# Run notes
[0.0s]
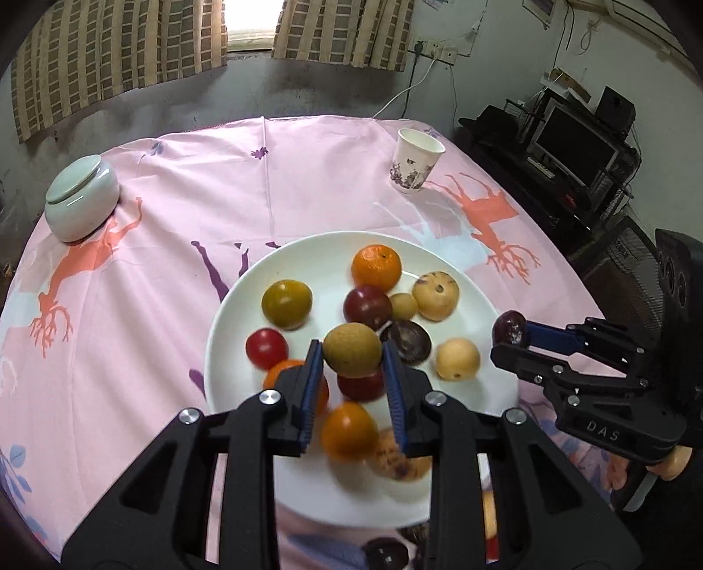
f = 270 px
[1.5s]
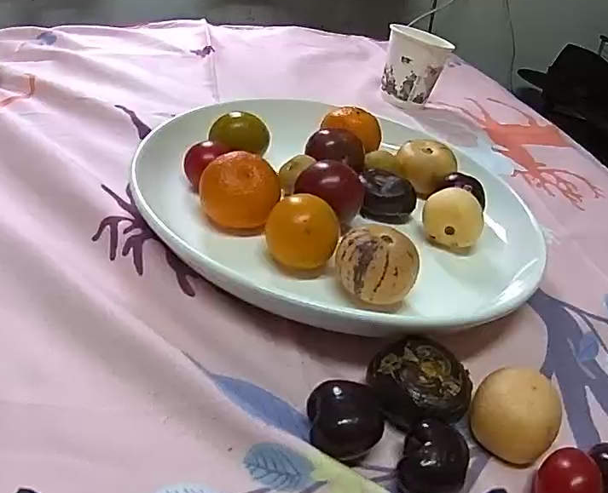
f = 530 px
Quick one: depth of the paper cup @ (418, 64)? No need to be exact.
About 526 mm.
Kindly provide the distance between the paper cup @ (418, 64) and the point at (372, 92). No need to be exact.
It's about 70 mm.
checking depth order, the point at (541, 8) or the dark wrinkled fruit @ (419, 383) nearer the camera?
The dark wrinkled fruit @ (419, 383) is closer to the camera.
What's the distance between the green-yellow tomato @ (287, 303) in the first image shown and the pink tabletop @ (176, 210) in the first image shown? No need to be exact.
Looks like 222 mm.
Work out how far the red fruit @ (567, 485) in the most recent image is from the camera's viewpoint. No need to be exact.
173 mm, roughly.
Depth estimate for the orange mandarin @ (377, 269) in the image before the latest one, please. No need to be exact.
The orange mandarin @ (377, 269) in the image before the latest one sits about 233 mm away.
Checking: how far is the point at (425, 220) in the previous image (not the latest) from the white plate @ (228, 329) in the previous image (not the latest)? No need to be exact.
Roughly 279 mm in a straight line.
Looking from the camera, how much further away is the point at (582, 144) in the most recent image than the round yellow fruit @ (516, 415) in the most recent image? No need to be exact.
Approximately 984 mm.
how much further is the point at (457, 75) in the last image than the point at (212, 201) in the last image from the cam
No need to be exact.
Something like 422 mm.
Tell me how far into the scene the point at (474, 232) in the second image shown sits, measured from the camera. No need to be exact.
I'd say 315 mm.
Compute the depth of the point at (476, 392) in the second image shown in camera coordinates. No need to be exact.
It's roughly 219 mm from the lens.
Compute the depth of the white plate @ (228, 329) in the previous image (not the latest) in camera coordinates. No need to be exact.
That's 188 mm.
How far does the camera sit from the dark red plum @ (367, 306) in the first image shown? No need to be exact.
The depth is 210 mm.
